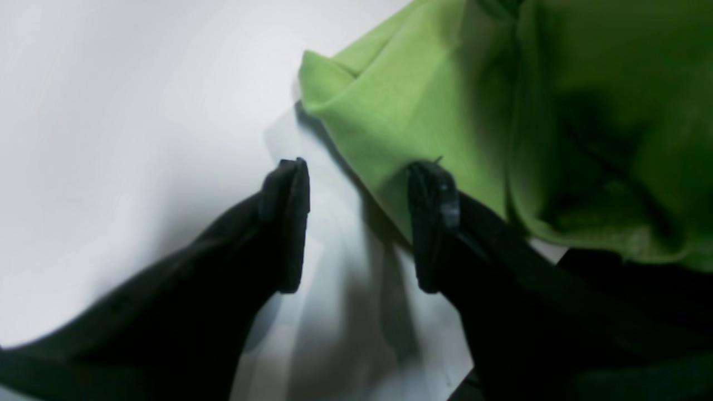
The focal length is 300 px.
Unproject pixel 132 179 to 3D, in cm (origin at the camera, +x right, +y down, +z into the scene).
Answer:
(-7.3, -0.8, 9.5)

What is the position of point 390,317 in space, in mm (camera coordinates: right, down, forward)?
(12, 48, 129)

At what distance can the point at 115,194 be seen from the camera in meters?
0.09

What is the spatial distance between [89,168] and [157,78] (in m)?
0.04

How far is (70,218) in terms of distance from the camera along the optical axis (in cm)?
8.7

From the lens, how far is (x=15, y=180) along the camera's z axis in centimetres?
8.3

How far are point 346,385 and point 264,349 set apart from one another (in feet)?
0.12

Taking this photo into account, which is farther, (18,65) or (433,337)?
(433,337)

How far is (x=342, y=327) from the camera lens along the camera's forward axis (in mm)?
119

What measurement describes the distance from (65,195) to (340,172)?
0.09 m

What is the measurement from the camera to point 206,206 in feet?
0.34

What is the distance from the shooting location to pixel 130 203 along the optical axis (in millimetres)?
94

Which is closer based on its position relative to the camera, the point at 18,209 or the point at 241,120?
the point at 18,209

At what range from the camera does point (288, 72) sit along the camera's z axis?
0.13 meters

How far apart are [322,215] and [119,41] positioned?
0.09m

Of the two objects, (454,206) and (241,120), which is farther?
(241,120)

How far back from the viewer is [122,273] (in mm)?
90
